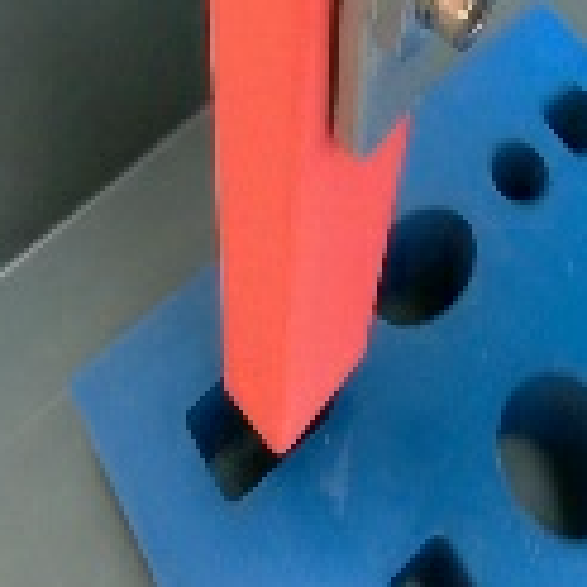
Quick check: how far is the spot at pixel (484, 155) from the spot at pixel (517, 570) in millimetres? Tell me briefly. Roughly 116 mm in a straight line.
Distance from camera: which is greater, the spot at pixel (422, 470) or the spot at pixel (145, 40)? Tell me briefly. My answer is the spot at pixel (145, 40).
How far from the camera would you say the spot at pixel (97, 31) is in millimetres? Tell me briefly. That's 300 mm.
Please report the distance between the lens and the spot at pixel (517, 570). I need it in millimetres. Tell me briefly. Around 235 mm.
